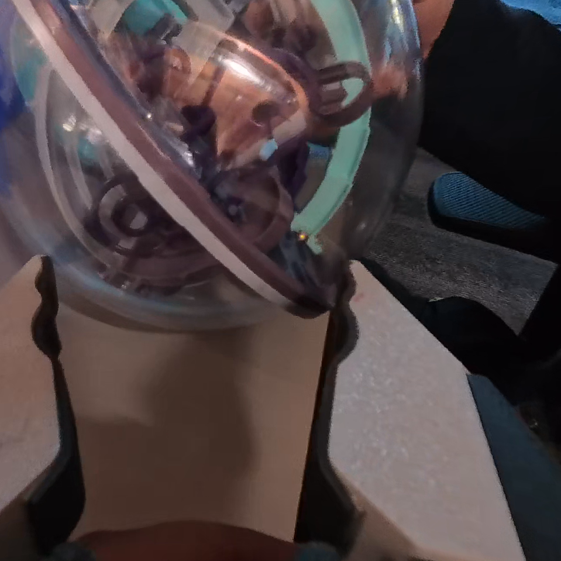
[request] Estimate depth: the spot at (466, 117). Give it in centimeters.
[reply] about 30.9 cm
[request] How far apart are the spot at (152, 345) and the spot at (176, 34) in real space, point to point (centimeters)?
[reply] about 13.4 cm
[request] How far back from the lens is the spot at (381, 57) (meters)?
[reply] about 0.127 m
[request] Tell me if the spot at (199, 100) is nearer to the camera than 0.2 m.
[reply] yes
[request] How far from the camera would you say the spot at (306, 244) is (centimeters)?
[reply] about 11.8 cm
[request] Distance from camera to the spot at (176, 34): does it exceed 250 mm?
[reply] no
